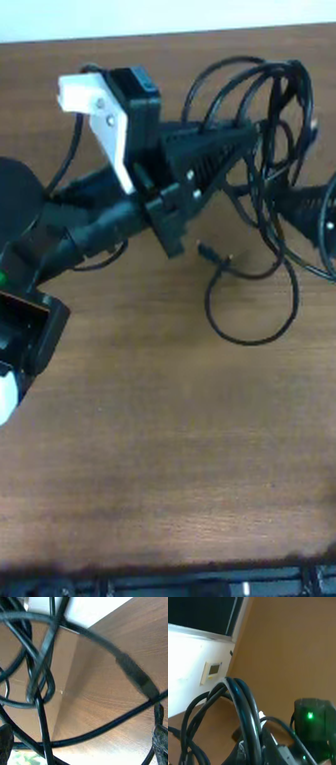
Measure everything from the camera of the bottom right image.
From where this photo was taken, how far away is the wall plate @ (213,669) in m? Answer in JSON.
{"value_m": 0.823}

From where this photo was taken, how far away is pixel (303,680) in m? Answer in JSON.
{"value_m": 0.814}

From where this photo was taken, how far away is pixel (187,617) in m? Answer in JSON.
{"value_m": 0.616}

